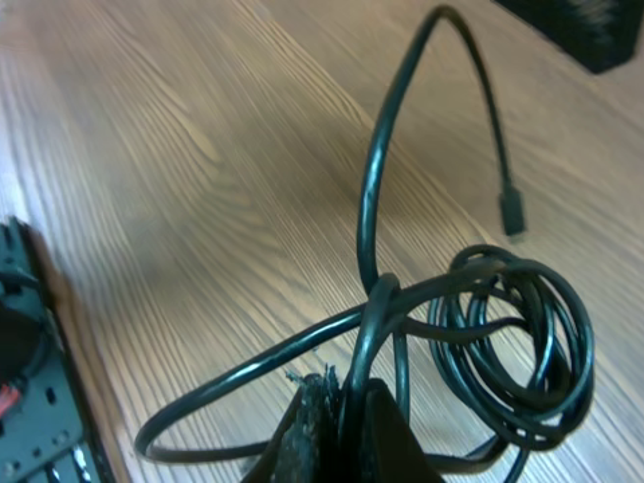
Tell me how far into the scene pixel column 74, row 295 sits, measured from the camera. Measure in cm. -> 43.1 cm
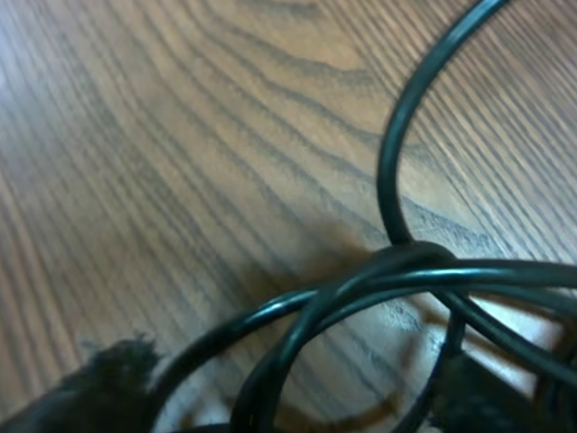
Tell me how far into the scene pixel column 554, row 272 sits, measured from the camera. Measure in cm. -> 10.4 cm
